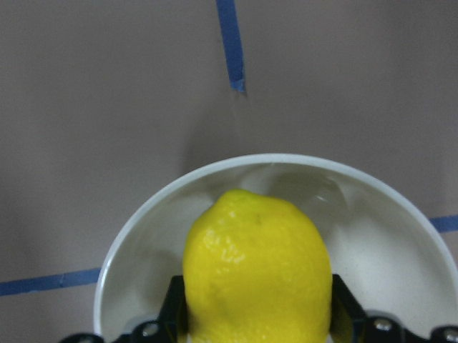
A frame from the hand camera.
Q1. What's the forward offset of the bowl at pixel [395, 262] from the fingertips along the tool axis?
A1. Approximately 13mm

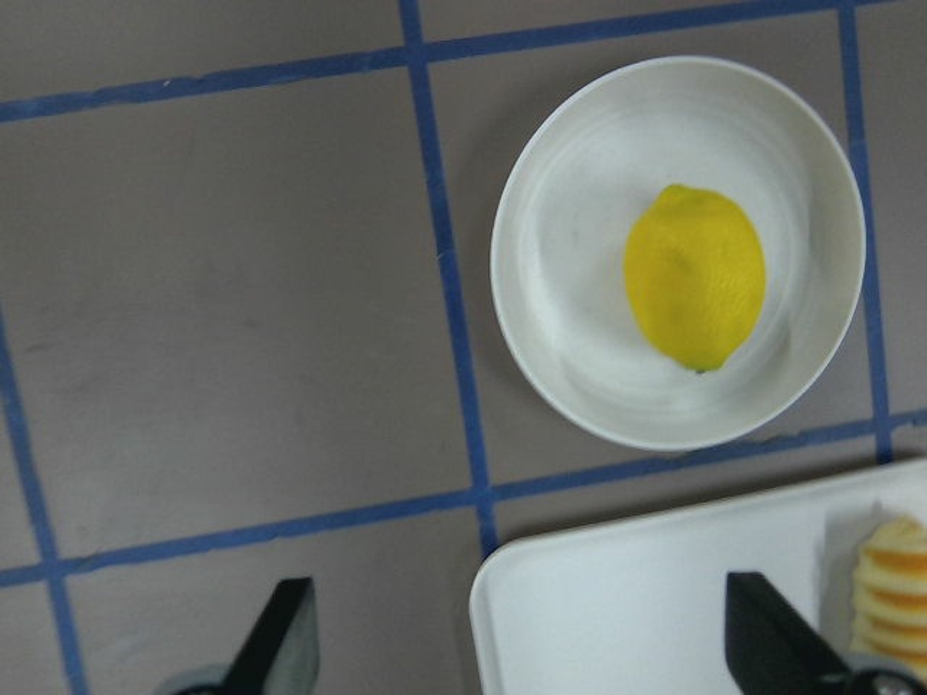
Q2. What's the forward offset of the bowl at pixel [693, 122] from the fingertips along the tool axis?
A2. Approximately 216mm

